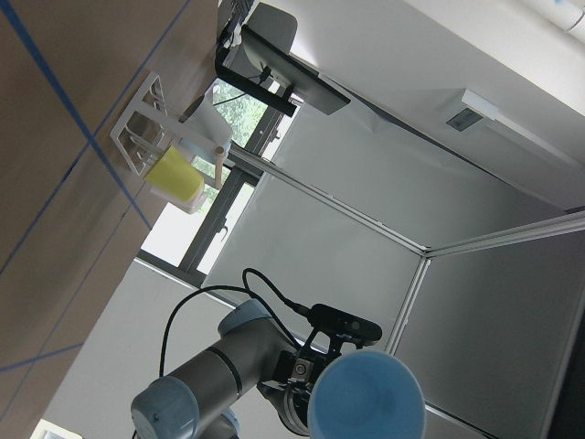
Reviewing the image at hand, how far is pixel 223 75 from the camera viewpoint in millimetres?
1274

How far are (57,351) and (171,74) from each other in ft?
2.429

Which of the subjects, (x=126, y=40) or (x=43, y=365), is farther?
(x=43, y=365)

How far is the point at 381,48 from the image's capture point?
2588 millimetres

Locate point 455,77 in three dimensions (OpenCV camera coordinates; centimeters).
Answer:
(95.9, -85.3, 250.6)

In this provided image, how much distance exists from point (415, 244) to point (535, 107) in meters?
1.477

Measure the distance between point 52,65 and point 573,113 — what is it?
265.0cm

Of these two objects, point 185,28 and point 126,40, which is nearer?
point 126,40

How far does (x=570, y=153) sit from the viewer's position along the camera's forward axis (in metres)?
2.627

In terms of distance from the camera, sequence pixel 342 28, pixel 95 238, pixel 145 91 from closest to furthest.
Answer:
pixel 145 91 → pixel 95 238 → pixel 342 28

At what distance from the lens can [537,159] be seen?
2.823 m

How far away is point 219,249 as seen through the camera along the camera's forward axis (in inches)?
108.99

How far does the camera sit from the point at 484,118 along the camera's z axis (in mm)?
2603

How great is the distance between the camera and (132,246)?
1270 millimetres

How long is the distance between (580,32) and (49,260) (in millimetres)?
2693

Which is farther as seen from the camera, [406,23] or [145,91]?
[406,23]

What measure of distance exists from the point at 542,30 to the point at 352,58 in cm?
109.1

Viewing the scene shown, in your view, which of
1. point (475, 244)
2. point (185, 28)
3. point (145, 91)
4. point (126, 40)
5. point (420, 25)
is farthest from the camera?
point (420, 25)

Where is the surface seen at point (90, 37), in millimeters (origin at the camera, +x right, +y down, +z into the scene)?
(-238, -216, 496)

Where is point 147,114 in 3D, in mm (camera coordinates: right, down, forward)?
(-242, -179, 708)

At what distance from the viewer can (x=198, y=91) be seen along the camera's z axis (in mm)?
1081

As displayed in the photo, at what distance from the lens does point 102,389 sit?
92.63 inches

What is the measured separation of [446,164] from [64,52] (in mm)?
3046
